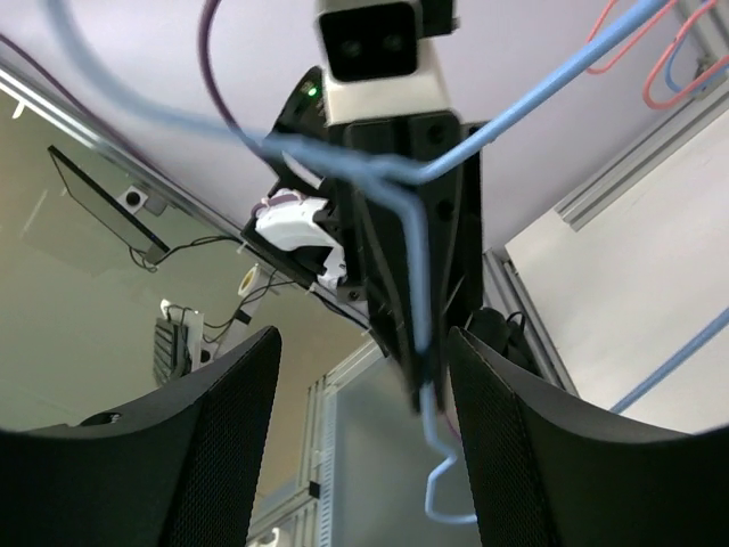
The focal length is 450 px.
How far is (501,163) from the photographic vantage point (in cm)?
78.2

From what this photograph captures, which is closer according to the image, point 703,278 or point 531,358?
point 703,278

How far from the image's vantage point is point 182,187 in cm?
78.9

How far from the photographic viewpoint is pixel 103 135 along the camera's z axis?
0.715m

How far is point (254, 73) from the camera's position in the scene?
67.9cm

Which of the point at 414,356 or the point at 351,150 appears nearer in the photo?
the point at 414,356

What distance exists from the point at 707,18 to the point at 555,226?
0.344 m

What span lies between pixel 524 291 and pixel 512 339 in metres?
0.116

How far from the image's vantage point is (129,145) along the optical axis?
0.741m

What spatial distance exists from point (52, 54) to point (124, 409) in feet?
2.633

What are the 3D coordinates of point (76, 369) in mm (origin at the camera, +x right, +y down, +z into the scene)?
(-762, 243, 1146)

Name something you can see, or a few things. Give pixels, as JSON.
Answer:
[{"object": "hanger", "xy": [416, 262]}]

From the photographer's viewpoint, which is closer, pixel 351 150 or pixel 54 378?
pixel 351 150

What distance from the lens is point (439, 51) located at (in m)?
0.669

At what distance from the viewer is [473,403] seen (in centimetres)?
11.4

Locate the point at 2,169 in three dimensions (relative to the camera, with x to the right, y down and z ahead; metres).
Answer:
(-0.669, -0.195, 0.803)

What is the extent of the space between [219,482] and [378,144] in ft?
0.494

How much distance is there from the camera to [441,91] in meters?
0.203
